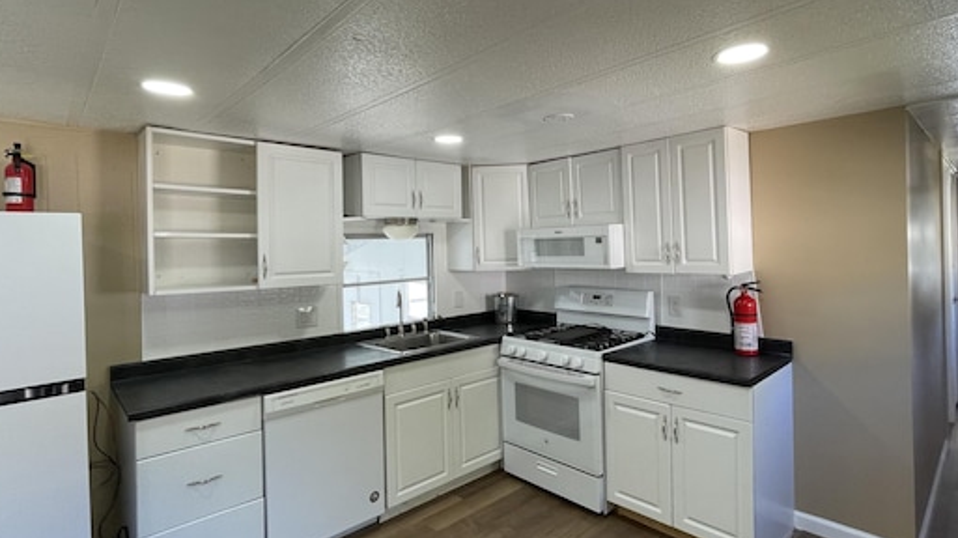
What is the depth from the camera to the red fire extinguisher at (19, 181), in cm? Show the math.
Edges: (19, 143), (19, 211)
True size parallel to the image plane ≈ 29.8 cm
Size in pixels = 211 - 143 = 68 px
Focal length ≈ 510 px
Depth = focal length × true size / size in pixels = 510 × 29.8 / 68 = 223.5 cm
